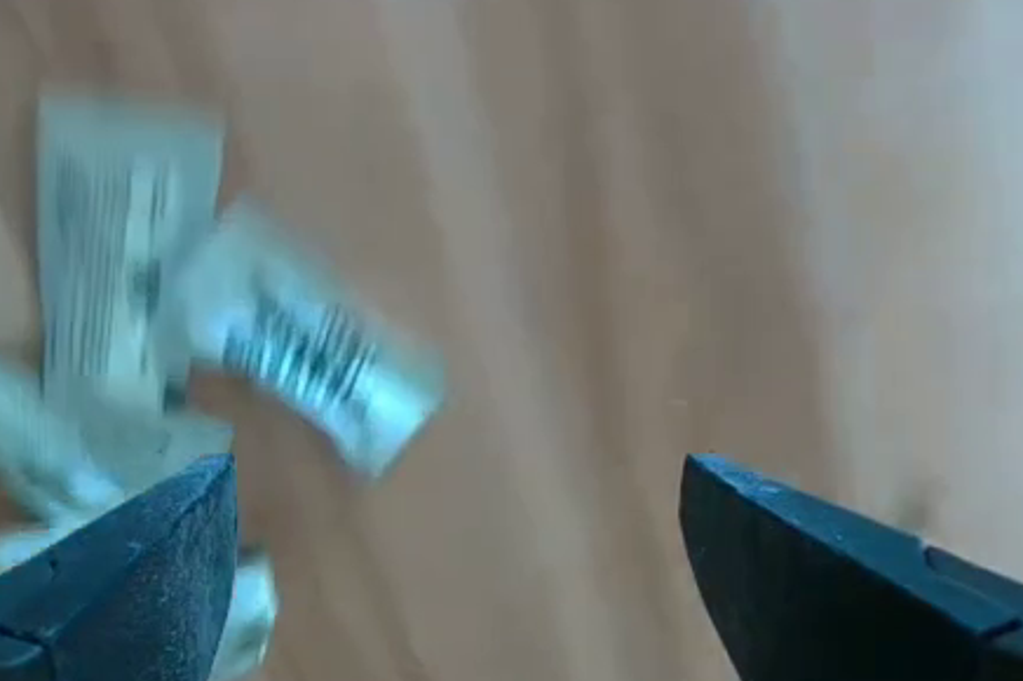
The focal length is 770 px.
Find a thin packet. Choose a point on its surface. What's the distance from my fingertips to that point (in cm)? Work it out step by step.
Where the fingertips would meet: pixel (473, 484), depth: about 10.9 cm
Thin packet: pixel (259, 313), depth: about 16.6 cm
Forward = object depth - fingertip depth = 16.6 - 10.9 = 5.7 cm
Right of the fingertips: about -4.1 cm
Down from the fingertips: about -2.7 cm
Distance = sqrt(forward^2 + right^2 + down^2) = sqrt(5.7^2 + (-4.1)^2 + (-2.7)^2) = 7.5 cm
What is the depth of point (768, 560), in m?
0.086
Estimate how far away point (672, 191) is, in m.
0.169
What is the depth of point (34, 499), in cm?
17.0
